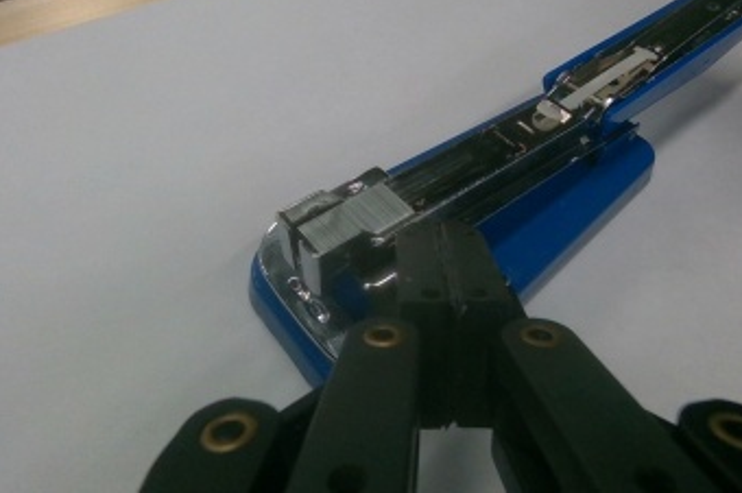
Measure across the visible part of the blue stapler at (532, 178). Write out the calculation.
Physical span ≈ 4.3 cm
Endpoints: (498, 115), (571, 250)
Apparent span = √((571 − 498)² + (250 − 115)²) = 153 px
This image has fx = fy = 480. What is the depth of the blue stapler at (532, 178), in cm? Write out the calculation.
Depth = focal length × physical span ÷ apparent span = 480 × 4.3 ÷ 153 = 13.5 cm
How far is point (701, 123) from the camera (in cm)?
18.4
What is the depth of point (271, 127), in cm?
17.5
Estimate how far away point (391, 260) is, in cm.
9.1
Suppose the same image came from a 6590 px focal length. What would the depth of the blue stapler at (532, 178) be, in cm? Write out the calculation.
Depth = focal length × physical span ÷ apparent span = 6590 × 4.3 ÷ 153 = 185.2 cm
